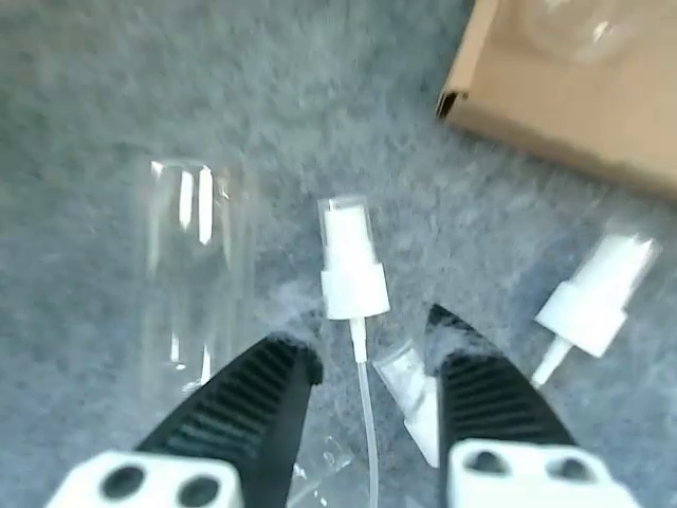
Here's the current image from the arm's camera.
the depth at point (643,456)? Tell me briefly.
Maybe 0.172 metres.
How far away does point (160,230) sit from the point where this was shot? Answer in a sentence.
It's about 0.191 metres away.
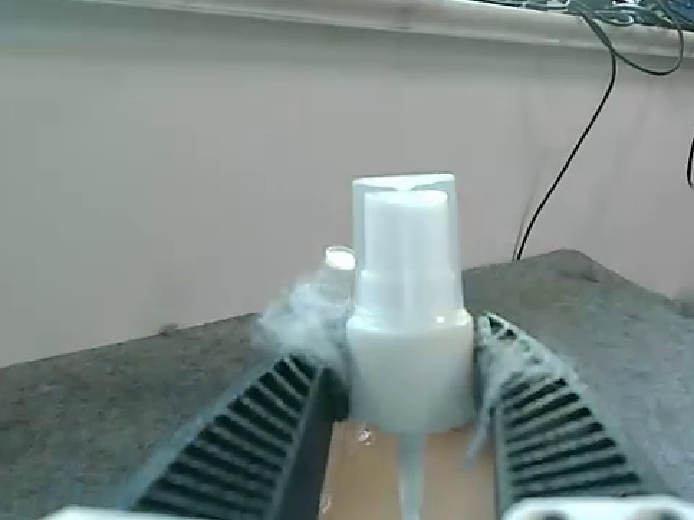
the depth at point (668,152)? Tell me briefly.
Maybe 0.786 metres.
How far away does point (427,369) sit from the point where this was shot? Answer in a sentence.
It's about 0.111 metres away.
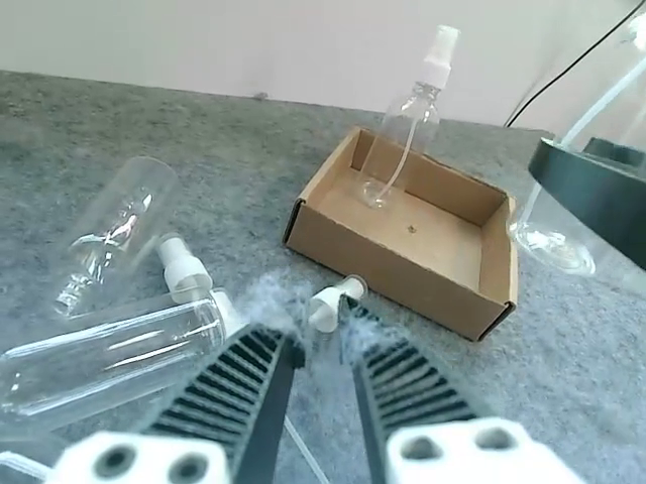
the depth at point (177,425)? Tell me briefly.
Maybe 0.089 metres.
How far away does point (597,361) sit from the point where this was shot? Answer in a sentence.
It's about 0.334 metres away.
